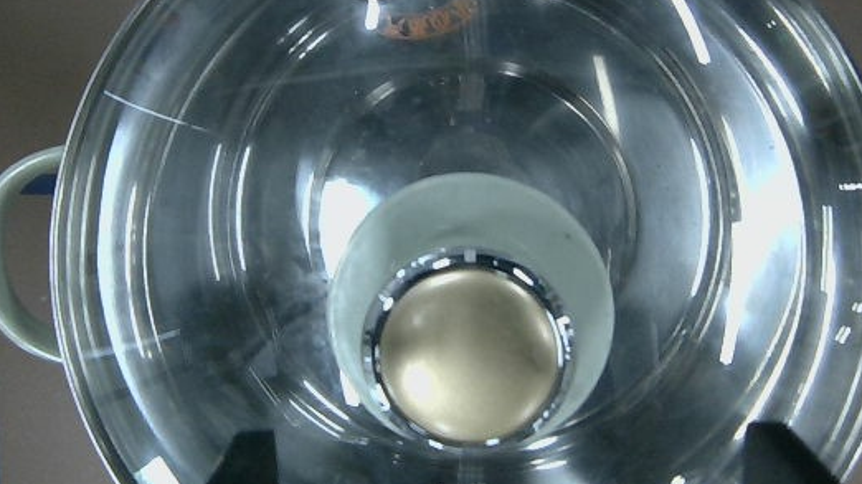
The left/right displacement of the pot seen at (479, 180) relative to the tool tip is 5 millimetres left.
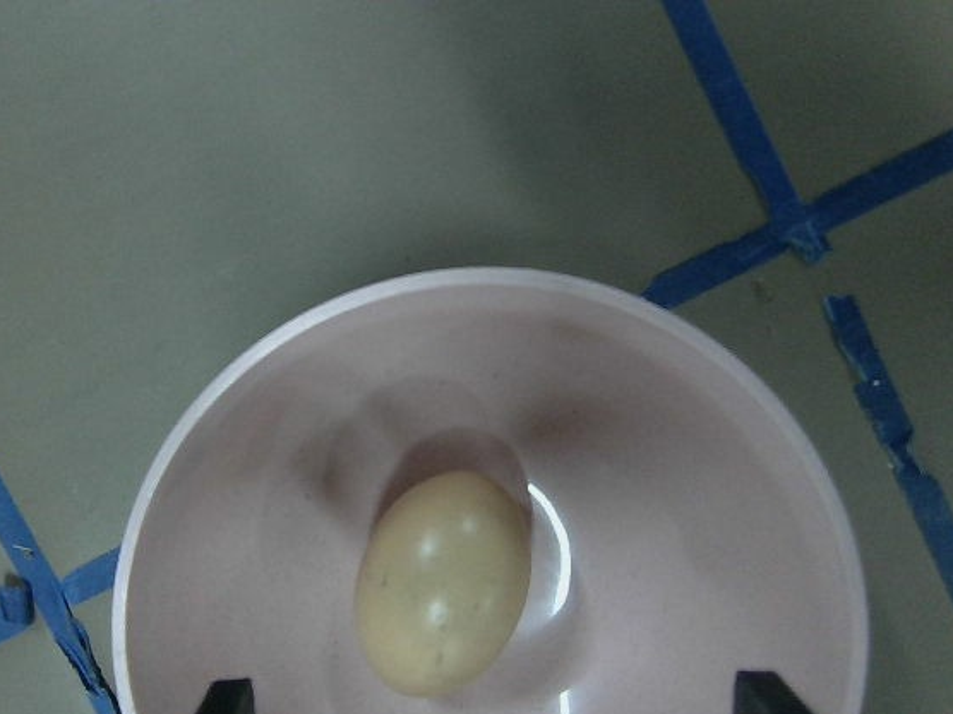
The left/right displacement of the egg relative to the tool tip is 8 millimetres left.
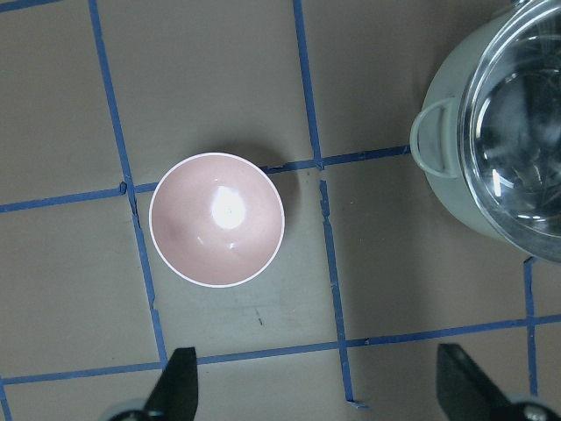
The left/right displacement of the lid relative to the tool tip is 228 millimetres right.
